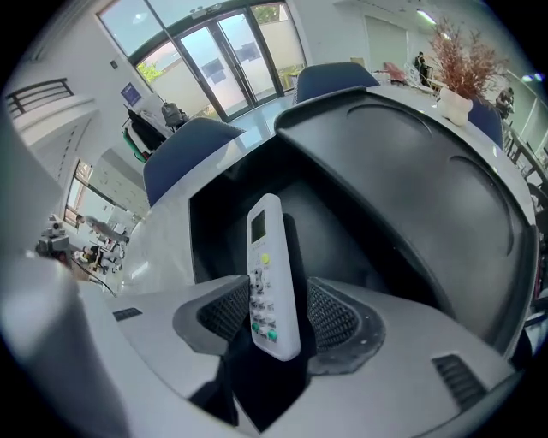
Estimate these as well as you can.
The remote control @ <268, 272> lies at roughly 98 mm from the camera.
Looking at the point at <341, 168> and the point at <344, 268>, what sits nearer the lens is the point at <341, 168>.
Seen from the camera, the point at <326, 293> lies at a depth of 75 mm.
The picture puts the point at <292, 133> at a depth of 99 mm.
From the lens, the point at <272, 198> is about 120 mm away.
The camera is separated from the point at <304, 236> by 121 mm.
